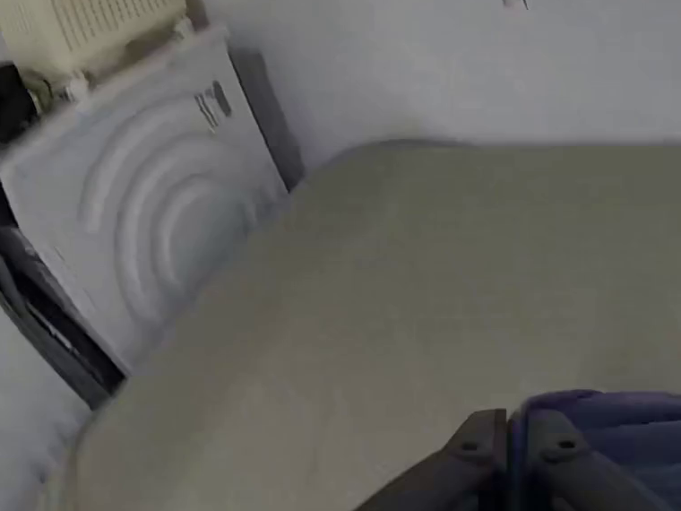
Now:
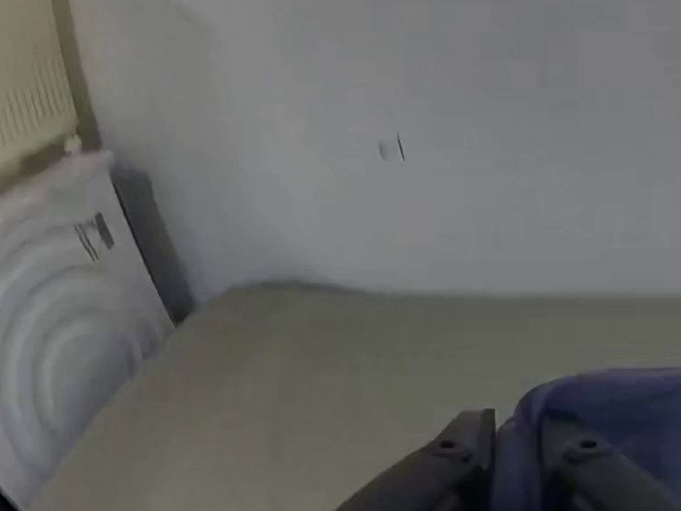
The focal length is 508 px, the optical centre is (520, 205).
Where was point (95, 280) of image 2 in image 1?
[213, 144]
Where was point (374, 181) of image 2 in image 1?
[497, 29]
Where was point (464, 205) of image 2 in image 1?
[585, 49]
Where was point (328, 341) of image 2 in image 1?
[456, 178]
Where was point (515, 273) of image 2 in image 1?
[633, 117]
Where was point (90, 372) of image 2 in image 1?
[208, 233]
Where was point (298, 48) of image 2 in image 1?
out of view
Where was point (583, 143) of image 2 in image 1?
out of view
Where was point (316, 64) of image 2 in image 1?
out of view
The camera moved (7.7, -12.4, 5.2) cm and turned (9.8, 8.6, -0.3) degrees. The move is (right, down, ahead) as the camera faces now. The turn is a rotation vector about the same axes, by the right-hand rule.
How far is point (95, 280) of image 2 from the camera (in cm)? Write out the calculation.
Same point in image 1: (213, 144)
Lens distortion: too large to triangulate
Estimated depth ≈ 74.6 cm
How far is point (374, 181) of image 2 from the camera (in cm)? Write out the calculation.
Same point in image 1: (497, 29)
Lens distortion: too large to triangulate
Estimated depth ≈ 86.3 cm
